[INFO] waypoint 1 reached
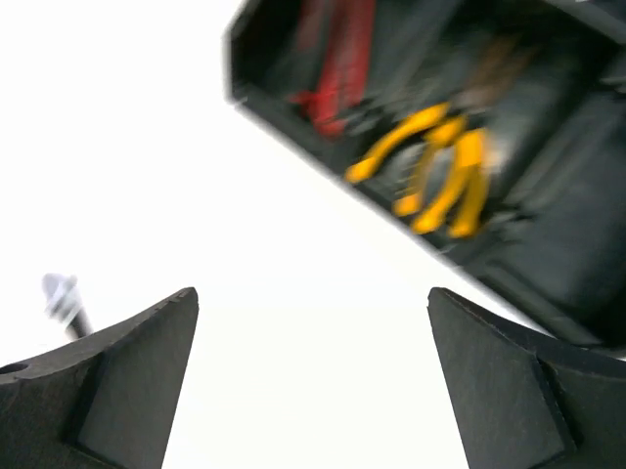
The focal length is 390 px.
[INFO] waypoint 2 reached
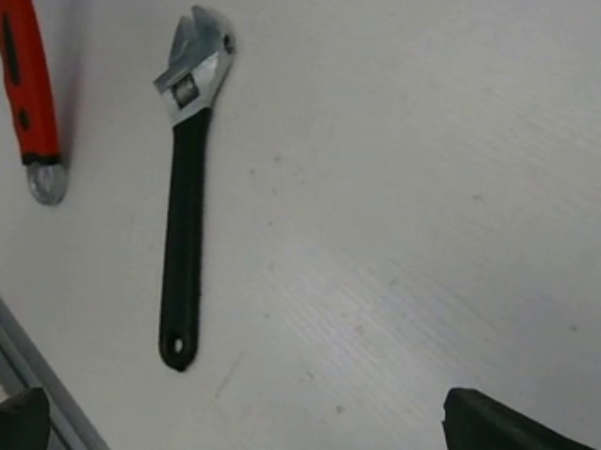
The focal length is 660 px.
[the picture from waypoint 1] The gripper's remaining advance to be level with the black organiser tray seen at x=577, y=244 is 4.5 in.
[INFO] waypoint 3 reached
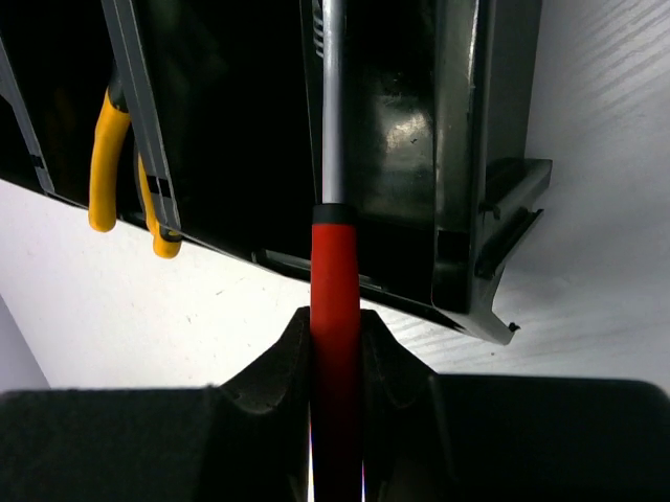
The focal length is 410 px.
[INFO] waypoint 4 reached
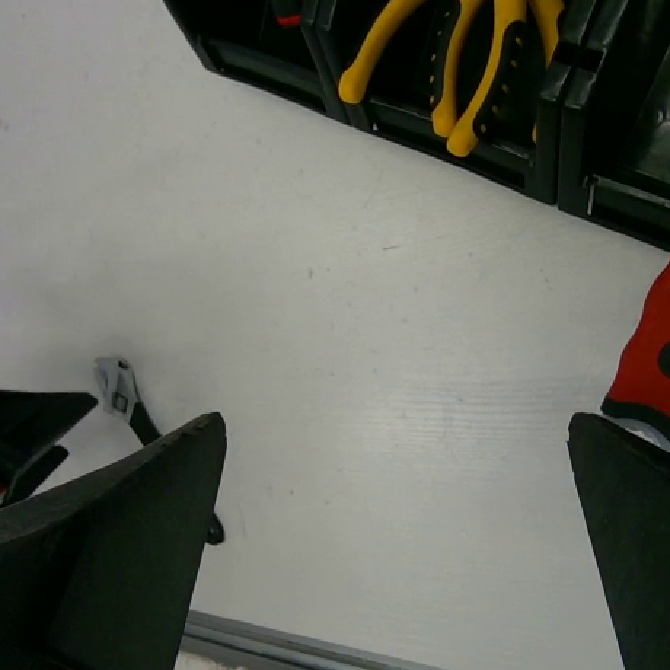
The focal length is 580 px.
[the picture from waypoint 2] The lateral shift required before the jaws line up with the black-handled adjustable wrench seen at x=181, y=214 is 1.3 in to the left.
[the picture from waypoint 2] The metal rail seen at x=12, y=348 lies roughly 13.0 in from the fingertips.
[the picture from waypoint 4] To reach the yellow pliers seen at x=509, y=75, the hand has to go right.
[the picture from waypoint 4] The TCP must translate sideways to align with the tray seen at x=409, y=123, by 0.3 in to the right.
